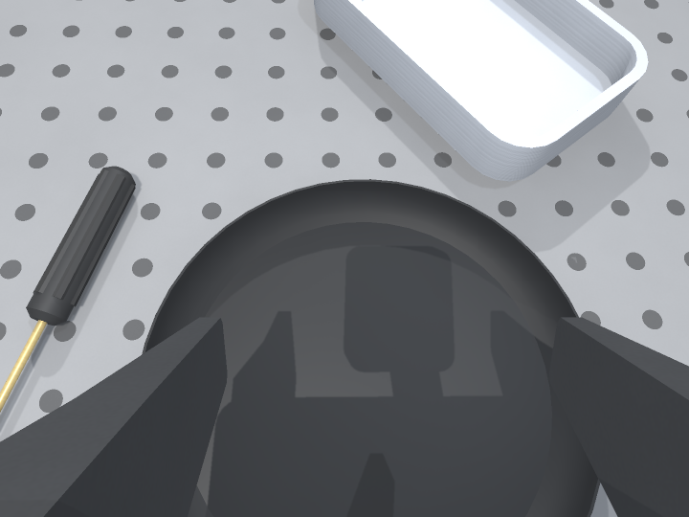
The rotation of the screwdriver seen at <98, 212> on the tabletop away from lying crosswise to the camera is 75 deg.
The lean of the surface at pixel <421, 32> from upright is 90 deg.
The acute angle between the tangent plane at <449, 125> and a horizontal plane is 90 deg.
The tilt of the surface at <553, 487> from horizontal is 37 deg.
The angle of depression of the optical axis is 67 deg.
